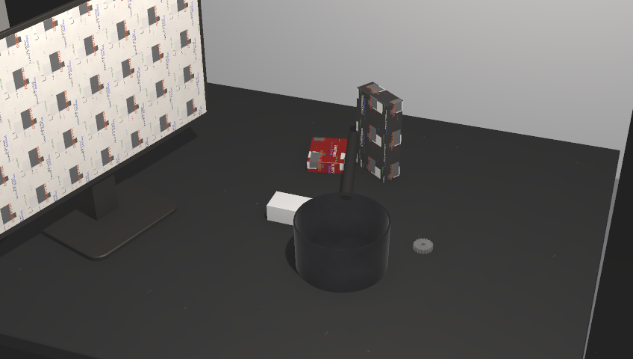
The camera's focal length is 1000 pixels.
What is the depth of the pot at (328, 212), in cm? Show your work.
True span ≈ 16.3 cm
Endpoints: (295, 212), (387, 212)
Span in pixels = 387 − 295 = 92 px
Depth = focal length × true span ÷ span in pixels = 1000 × 16.3 ÷ 92 = 177.2 cm
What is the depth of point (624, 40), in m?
2.105
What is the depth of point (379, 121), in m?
1.944
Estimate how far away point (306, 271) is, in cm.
173.5
